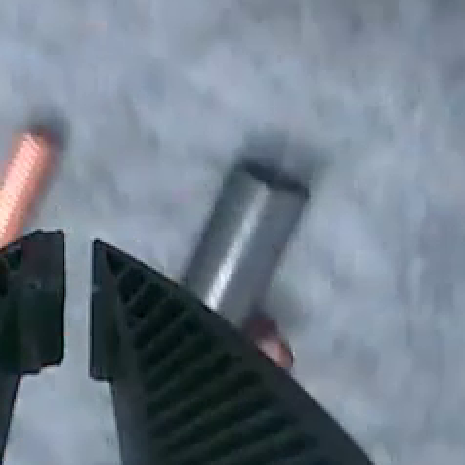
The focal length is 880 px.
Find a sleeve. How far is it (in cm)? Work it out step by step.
Position in the image: (243, 233)
Edges: (207, 220), (283, 254)
Apparent size = √((283 - 207)² + (254 - 220)²) = 83 px
True size ≈ 1.8 cm
Depth = focal length × true size / apparent size = 880 × 1.8 / 83 = 19.1 cm
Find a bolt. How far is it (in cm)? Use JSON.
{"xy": [6, 200], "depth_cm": 18.9}
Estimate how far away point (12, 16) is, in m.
0.187
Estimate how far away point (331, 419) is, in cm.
9.3
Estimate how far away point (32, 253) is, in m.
0.120
